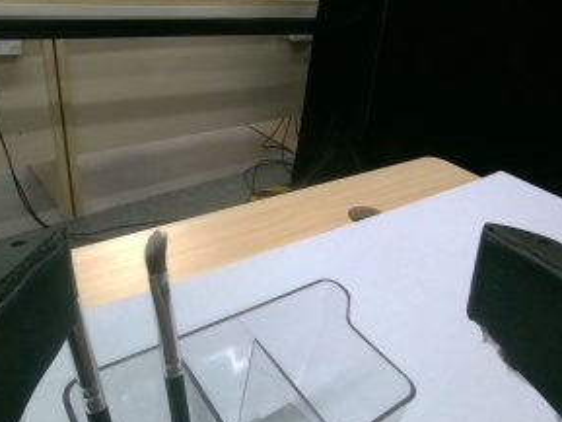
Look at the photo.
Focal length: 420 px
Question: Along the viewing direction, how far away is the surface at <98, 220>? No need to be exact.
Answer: 149 cm

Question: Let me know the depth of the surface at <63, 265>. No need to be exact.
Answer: 8 cm

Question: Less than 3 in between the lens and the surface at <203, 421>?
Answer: No

